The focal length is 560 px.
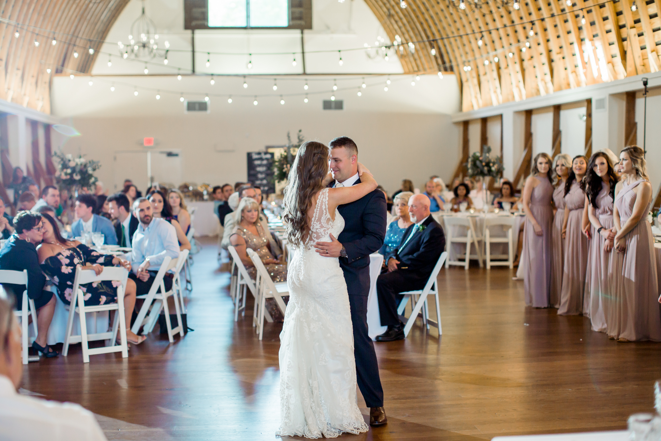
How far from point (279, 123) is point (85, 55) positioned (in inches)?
235

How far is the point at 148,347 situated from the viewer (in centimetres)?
491

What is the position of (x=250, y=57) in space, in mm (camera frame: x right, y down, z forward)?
(-2342, -4771, 16406)

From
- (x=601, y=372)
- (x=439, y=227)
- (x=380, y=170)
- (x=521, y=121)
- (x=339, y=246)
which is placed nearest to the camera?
(x=339, y=246)

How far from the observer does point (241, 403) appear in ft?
11.7

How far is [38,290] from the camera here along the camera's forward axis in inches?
178

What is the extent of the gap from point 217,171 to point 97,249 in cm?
1041

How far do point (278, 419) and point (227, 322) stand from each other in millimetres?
2635

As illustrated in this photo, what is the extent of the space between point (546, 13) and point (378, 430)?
1041 cm

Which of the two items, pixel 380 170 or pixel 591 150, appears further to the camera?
pixel 380 170

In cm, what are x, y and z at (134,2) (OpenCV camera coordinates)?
(-574, -637, 1634)

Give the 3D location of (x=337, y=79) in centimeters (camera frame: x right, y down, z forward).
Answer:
(20, -403, 1606)

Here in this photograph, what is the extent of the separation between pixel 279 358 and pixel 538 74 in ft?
36.6

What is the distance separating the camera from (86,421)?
1157mm

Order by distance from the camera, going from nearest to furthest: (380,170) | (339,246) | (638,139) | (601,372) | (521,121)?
(339,246) → (601,372) → (638,139) → (521,121) → (380,170)

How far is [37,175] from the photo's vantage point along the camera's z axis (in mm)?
14305

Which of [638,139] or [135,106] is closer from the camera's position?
[638,139]

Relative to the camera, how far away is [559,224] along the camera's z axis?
6.11 metres

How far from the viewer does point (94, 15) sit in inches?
603

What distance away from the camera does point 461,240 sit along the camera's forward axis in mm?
9195

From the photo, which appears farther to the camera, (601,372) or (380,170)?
(380,170)

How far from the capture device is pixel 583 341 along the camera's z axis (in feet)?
16.0

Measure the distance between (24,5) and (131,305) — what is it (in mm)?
10039
